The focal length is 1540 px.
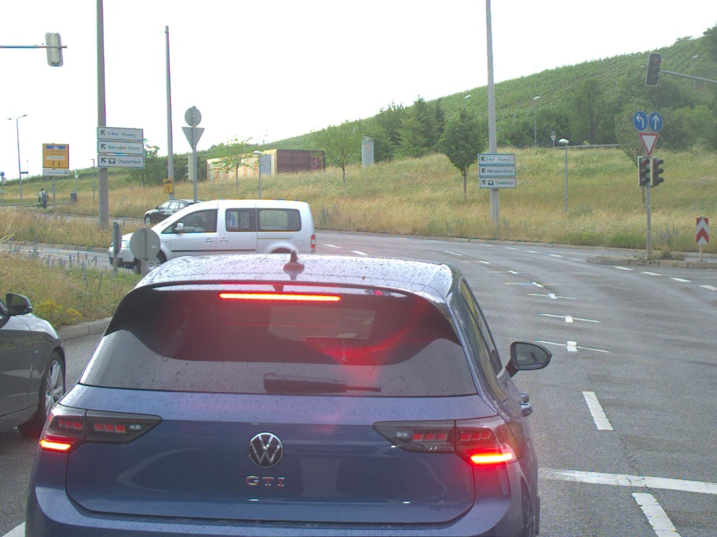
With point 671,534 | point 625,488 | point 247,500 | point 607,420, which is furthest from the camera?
point 607,420

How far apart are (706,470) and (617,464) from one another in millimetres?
605

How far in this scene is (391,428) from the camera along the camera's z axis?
471cm

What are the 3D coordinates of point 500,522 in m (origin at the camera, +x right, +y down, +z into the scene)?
(0.44, 0.78, 4.75)

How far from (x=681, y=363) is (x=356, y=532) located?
14.6 metres

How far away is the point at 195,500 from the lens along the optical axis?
4.75m

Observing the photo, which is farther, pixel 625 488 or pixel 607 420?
pixel 607 420

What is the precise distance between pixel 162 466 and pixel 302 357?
21.8 inches

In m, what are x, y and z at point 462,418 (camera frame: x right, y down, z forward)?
(0.32, 0.46, 4.68)

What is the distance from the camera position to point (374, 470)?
472 centimetres

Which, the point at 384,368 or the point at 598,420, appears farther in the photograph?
the point at 598,420

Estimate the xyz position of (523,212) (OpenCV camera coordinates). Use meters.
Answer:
(7.51, -2.54, 69.93)

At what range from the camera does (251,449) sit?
4.70 metres

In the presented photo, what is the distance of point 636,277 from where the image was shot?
3714 cm

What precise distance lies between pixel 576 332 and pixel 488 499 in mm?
18291

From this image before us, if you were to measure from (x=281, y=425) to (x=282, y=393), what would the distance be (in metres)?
0.18

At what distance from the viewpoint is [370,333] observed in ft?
16.2

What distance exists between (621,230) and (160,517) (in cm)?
5668

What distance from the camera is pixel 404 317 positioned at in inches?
197

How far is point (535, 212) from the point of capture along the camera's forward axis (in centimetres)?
7762

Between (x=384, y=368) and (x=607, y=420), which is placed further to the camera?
(x=607, y=420)

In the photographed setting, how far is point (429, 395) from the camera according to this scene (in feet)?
15.7

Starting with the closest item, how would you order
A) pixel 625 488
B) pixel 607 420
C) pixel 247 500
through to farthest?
pixel 247 500, pixel 625 488, pixel 607 420
